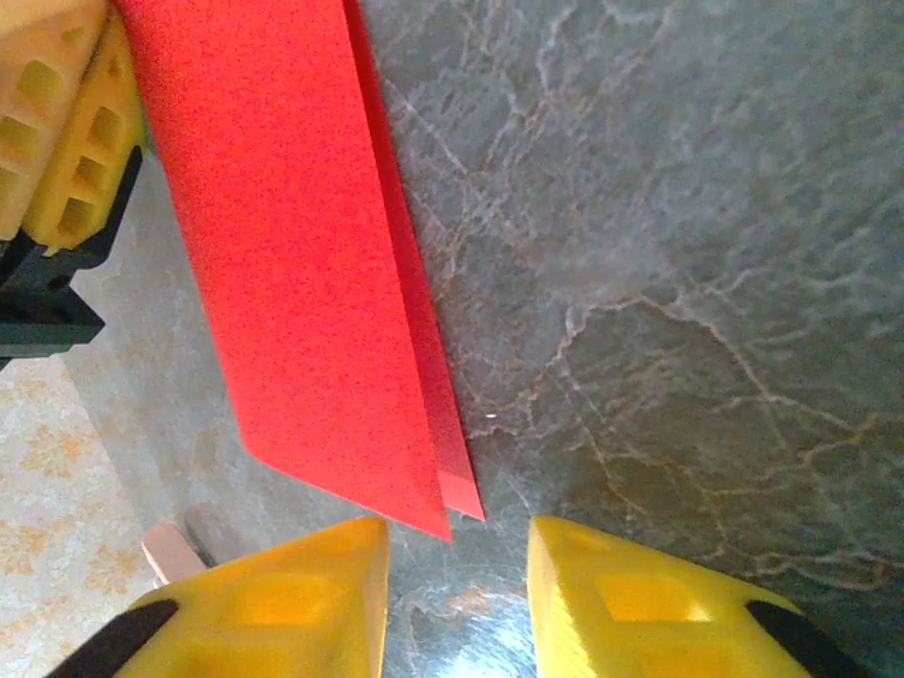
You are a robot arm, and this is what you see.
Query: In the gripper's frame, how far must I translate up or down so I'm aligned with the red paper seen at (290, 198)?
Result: 49 millimetres up
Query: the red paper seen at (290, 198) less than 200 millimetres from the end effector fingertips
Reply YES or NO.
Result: YES
